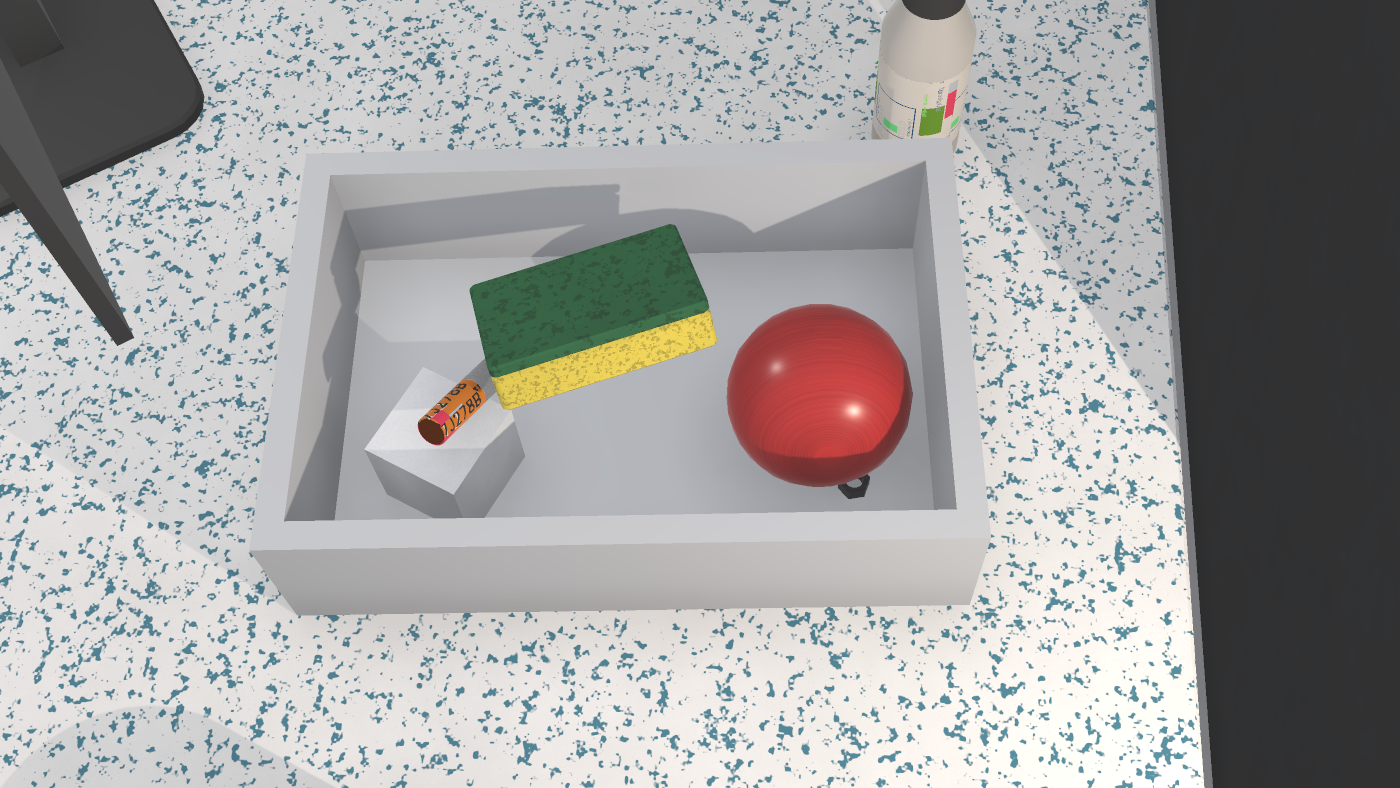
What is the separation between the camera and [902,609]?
69.5 cm

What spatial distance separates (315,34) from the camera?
86.7 centimetres

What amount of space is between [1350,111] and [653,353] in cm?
70.0

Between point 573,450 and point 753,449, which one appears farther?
point 573,450

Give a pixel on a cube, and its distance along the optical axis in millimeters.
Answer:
[450,465], 682 millimeters

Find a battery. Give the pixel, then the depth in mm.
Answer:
(457, 406), 673 mm

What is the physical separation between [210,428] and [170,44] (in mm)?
237

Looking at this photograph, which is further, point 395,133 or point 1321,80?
point 1321,80

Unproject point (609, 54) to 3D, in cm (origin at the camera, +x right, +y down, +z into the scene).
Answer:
(-4.9, -18.4, 85.3)

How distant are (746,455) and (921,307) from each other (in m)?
0.111

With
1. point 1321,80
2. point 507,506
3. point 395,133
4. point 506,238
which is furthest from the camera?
point 1321,80

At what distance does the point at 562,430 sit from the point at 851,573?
162mm

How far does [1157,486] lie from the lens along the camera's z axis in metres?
0.719

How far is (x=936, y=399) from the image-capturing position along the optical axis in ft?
2.285

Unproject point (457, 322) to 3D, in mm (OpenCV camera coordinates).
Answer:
(-119, -35, 771)

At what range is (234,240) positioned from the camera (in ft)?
2.634

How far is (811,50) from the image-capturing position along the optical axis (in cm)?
84.9

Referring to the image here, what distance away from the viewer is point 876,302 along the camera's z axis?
30.23 inches

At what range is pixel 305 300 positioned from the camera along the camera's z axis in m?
0.695
